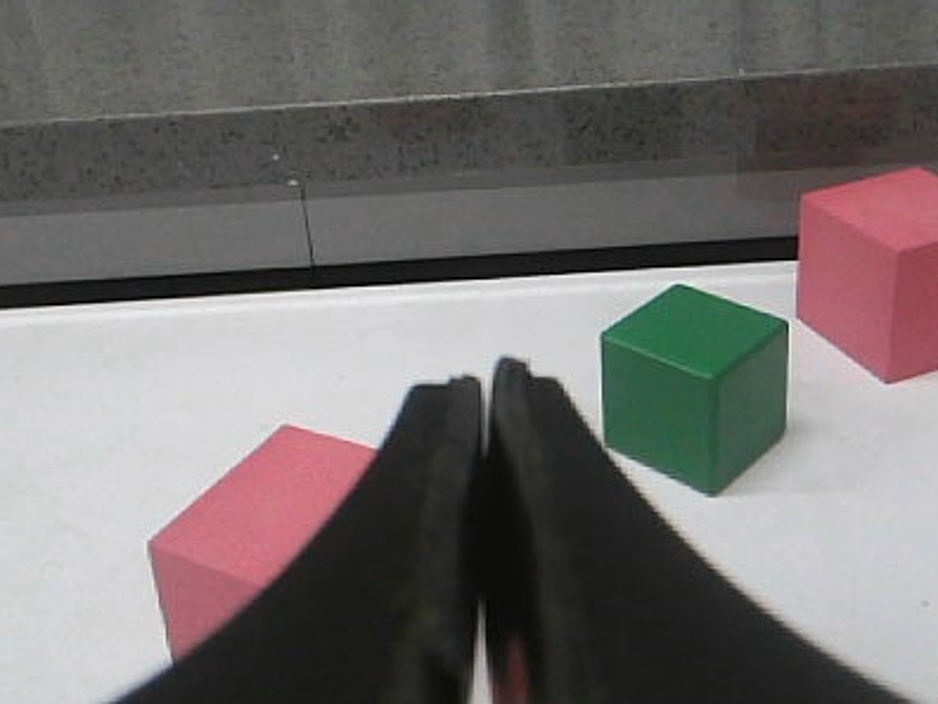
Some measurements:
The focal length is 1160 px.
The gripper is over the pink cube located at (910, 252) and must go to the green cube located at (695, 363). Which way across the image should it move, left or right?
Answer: Left.
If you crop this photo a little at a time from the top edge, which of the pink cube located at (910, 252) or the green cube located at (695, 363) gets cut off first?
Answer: The pink cube.
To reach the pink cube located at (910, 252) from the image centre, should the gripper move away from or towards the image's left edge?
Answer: Away from.
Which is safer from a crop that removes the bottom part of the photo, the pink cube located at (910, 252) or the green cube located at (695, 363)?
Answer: The pink cube.
